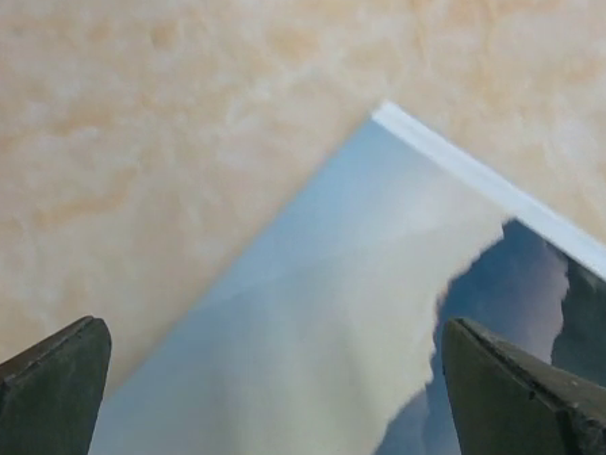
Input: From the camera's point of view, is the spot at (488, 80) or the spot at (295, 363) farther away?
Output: My answer is the spot at (488, 80).
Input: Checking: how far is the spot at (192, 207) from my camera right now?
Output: About 29.1 cm.
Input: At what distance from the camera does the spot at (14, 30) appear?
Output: That's 33.2 cm.
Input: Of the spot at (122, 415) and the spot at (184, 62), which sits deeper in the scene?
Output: The spot at (184, 62) lies farther out.
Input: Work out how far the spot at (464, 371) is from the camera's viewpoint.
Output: The camera is 13.4 cm from the spot at (464, 371).
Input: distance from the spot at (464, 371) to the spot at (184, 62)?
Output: They're about 25.3 cm apart.
